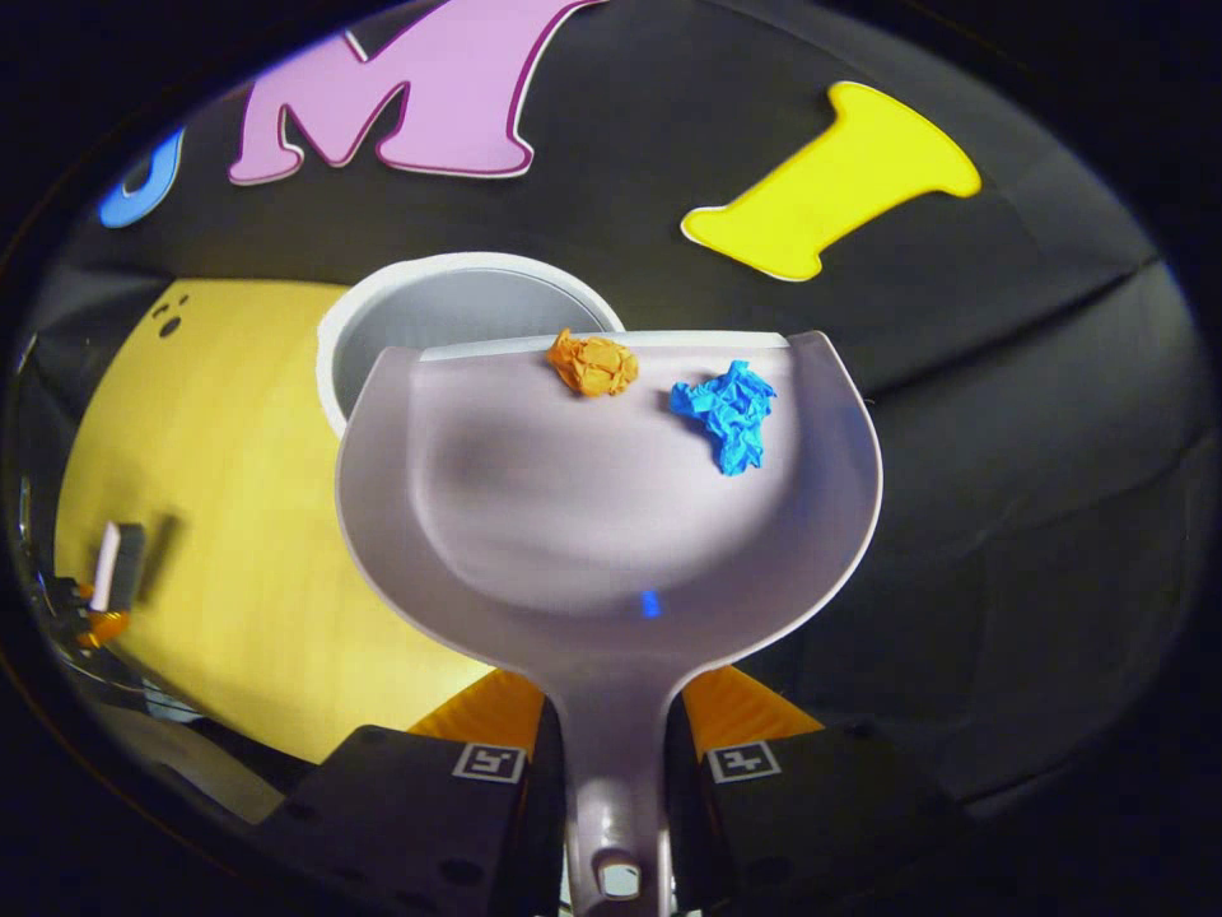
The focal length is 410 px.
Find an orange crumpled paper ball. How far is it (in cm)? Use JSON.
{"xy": [593, 362], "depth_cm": 17.7}
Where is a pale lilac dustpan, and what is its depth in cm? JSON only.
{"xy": [610, 510], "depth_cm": 17.2}
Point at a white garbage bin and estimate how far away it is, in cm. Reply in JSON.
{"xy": [432, 317], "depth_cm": 32.7}
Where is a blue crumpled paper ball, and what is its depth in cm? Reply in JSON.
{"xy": [727, 412], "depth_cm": 17.1}
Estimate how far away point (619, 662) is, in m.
0.120
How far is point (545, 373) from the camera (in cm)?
18.6
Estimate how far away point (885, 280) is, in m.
0.310
